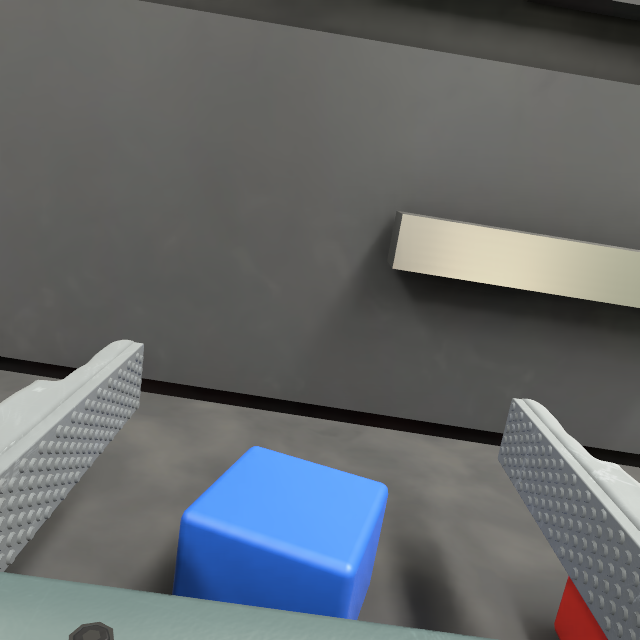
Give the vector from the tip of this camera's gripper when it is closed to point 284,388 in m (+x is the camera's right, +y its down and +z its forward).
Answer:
(-0.024, 0.015, 0.171)

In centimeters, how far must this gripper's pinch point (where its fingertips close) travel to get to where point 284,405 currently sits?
20.4

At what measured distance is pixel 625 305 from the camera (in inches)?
12.83

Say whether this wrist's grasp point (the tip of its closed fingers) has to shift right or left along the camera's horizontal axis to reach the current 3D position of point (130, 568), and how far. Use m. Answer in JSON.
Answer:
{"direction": "left", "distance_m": 0.064}

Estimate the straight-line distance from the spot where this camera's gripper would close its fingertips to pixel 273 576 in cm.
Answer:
6.7

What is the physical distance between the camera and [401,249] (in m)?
0.320

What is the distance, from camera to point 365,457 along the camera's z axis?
0.296m

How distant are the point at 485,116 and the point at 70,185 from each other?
24.6cm

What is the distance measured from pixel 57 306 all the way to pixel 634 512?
0.335 m

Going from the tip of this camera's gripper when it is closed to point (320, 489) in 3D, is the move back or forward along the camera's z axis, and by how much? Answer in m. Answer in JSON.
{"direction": "back", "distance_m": 0.026}

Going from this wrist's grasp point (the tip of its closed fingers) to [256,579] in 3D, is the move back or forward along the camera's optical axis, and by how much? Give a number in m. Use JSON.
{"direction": "back", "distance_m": 0.052}

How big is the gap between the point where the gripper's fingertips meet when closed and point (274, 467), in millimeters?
30

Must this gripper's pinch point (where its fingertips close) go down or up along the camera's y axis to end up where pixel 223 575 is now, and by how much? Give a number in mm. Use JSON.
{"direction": "down", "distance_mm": 40}

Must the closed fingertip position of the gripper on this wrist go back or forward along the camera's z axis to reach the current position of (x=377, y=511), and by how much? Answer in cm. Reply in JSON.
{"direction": "back", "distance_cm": 3.1}

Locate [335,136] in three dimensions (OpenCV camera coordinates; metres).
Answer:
(0.009, -0.106, 0.340)

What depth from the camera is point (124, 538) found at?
0.206 meters

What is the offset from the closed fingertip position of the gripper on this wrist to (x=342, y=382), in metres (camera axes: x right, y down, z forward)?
(0.013, 0.011, 0.169)

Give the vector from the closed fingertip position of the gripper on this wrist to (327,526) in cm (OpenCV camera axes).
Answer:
(0.0, 2.8, -4.4)

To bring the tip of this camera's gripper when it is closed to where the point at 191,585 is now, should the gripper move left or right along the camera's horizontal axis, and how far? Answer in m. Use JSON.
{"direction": "left", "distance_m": 0.037}

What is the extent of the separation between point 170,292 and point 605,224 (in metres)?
0.267
